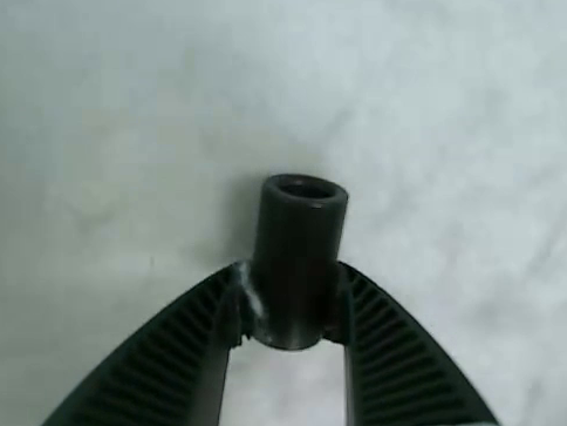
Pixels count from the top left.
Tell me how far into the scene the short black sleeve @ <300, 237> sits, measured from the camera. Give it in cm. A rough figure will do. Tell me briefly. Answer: I'd estimate 11 cm.
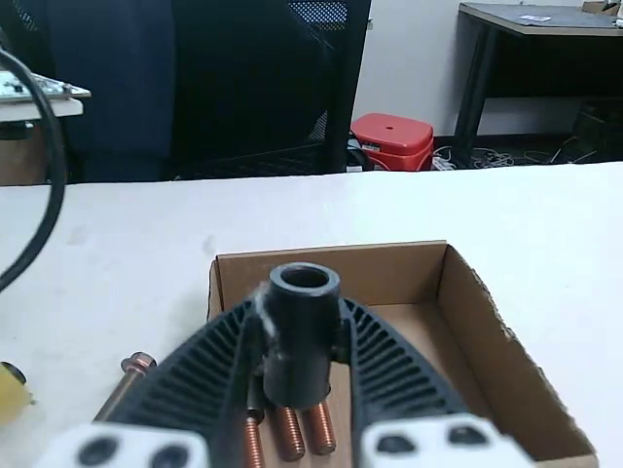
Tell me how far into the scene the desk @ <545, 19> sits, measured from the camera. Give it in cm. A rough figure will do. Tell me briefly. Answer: I'd estimate 145 cm.
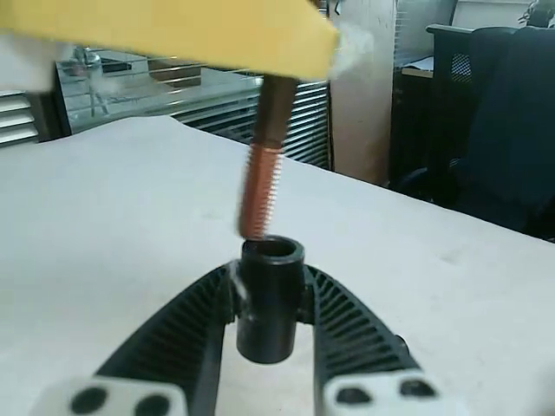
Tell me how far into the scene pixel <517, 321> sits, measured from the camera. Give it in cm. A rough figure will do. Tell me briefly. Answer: I'd estimate 30 cm.
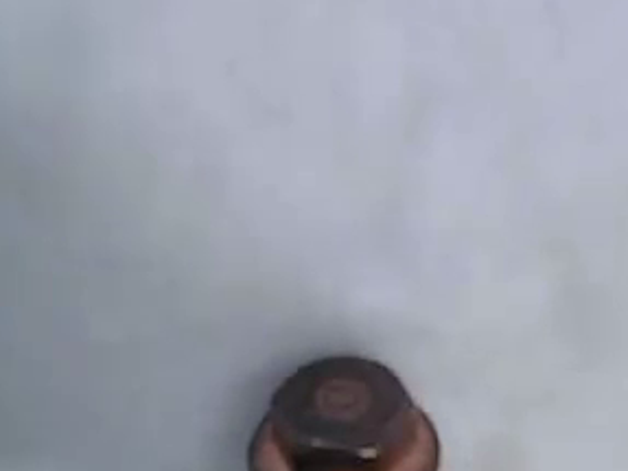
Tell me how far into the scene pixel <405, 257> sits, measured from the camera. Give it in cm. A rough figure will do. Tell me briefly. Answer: I'd estimate 11 cm.
